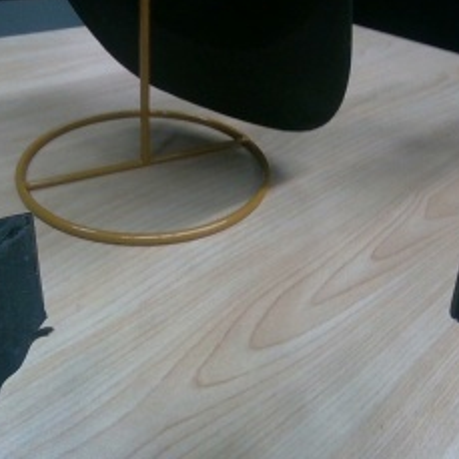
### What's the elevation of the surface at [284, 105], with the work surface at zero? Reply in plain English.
Measured up from the work surface, the surface at [284, 105] is at 0.054m.

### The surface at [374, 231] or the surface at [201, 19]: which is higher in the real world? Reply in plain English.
Of the surface at [374, 231] and the surface at [201, 19], the surface at [201, 19] is higher.

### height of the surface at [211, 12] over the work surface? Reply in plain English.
Relative to the work surface, the height of the surface at [211, 12] is 0.093m.

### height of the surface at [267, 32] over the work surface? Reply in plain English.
The surface at [267, 32] is 0.093m above the work surface.

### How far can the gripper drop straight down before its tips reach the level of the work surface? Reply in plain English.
The fingertips are 0.075m off the work surface.

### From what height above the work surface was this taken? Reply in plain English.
The lens's height over the work surface is 0.149m.

